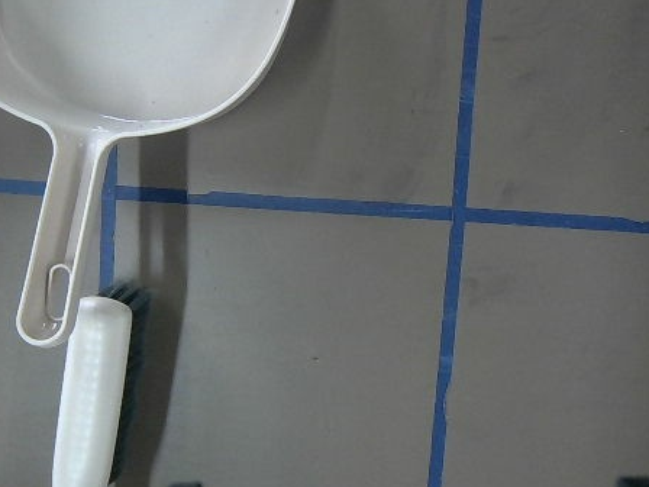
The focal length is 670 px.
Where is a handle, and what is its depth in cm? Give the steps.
Pixel: (45, 318)
Edges: (41, 345), (82, 135)
Span in the image = √((82 - 41)² + (345 - 135)²) = 214 px
True span ≈ 13.0 cm
Depth = focal length · true span / span in the image = 670 · 13.0 / 214 = 40.7 cm
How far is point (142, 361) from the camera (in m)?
0.480
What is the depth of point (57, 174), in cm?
40.3
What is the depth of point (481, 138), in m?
0.458
